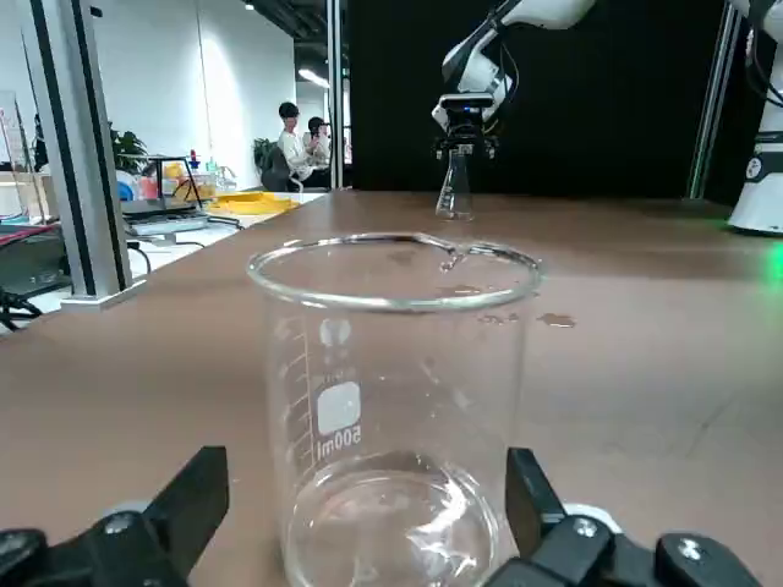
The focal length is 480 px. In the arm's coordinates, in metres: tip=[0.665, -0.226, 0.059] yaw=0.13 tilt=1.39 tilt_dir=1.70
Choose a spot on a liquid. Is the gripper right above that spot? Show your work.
Liquid: pixel (393, 519)
Where the gripper would land: (371, 552)
Offset right in the image ≈ 0.008 m
Offset up in the image ≈ 0.011 m
Image right, in the arm's axes = (cos(yaw), sin(yaw)) = (cos(0.13), sin(0.13)) = (0.992, 0.130)
Image up, in the arm's axes = (-sin(yaw), cos(yaw)) = (-0.130, 0.992)
Move = offset right * image right + offset up * image up = 0.008 * (0.992, 0.130) + 0.011 * (-0.130, 0.992) = (0.007, 0.012) m
Target = tip + move = (0.665, -0.226) + (0.007, 0.012) = (0.672, -0.214) m
Distance to move = sqrt(0.007^2 + 0.012^2) = 0.014 m
Lined up (within 0.02 m)? 0.014 < 0.02, so yes
